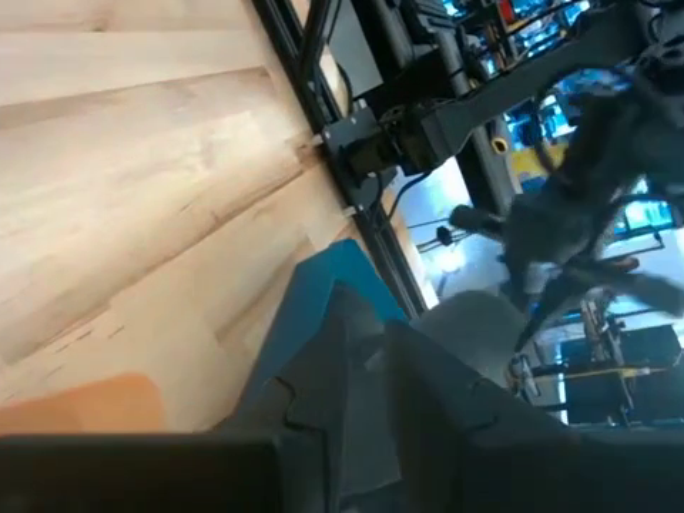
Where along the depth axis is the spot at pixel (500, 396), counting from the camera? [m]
It's roughly 0.070 metres from the lens.
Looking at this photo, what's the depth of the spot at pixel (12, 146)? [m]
Around 0.279 metres.
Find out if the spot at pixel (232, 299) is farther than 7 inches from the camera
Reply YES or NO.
YES.
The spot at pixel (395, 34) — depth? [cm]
I'd say 87.8 centimetres.
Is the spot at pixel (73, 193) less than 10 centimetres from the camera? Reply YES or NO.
NO.
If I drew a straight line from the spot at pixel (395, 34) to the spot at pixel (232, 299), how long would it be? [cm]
Around 68.4 centimetres, point to point.
